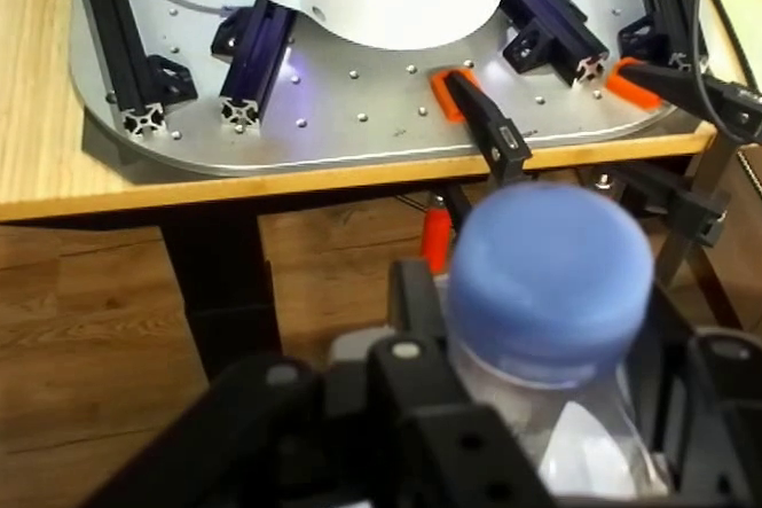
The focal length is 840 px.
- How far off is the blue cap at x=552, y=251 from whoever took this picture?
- approximately 0.151 metres
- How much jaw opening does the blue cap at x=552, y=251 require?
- approximately 0.035 metres
